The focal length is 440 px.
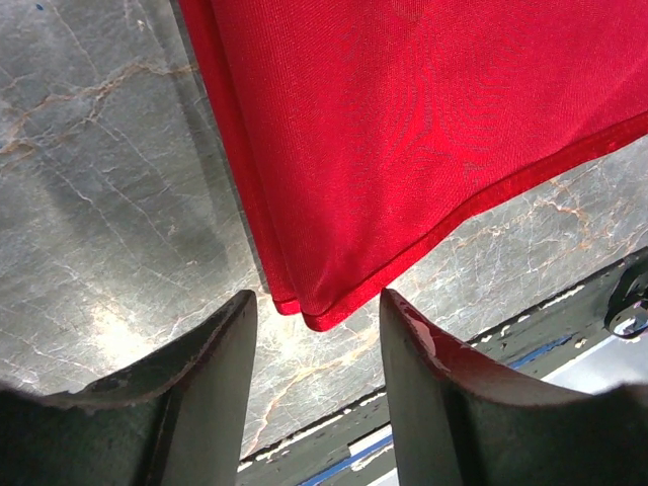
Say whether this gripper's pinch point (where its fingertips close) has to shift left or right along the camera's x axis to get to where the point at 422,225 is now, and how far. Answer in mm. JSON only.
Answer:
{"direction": "right", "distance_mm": 44}

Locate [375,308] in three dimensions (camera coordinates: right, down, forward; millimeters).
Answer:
(24, 31, 211)

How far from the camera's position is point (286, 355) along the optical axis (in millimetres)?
199

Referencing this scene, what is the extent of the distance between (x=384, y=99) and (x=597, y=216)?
202mm

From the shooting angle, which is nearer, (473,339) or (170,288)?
(170,288)

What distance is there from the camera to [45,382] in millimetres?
144

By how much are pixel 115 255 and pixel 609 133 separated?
228 mm

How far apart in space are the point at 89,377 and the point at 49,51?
10.8cm

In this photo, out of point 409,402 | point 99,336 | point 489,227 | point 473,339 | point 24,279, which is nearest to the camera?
point 409,402

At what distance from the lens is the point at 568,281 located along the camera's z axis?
0.31 metres

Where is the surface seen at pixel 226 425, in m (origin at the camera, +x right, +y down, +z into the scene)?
(-0.022, 0.042, 0.099)

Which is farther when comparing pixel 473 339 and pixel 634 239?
pixel 634 239

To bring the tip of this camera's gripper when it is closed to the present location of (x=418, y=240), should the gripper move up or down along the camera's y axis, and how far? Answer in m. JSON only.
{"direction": "up", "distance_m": 0.020}

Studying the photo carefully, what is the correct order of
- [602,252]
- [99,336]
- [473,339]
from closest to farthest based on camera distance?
[99,336]
[473,339]
[602,252]

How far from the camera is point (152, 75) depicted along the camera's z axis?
10.8 centimetres

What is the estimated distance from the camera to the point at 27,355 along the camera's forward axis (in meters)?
0.14

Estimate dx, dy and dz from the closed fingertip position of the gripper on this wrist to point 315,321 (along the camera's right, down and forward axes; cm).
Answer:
(-0.1, 1.1, 1.6)

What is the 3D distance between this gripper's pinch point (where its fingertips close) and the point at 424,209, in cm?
6.2

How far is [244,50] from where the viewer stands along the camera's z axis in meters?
0.11

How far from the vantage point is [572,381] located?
448 millimetres

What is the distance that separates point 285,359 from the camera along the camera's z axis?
0.20 meters

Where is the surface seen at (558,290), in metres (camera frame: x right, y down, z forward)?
(0.164, 0.033, 0.306)

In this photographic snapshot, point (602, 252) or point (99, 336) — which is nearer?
point (99, 336)

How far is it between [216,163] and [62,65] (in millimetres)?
45

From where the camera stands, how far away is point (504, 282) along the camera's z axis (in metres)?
0.26

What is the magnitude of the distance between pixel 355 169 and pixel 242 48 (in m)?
0.06

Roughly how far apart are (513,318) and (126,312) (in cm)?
24.9
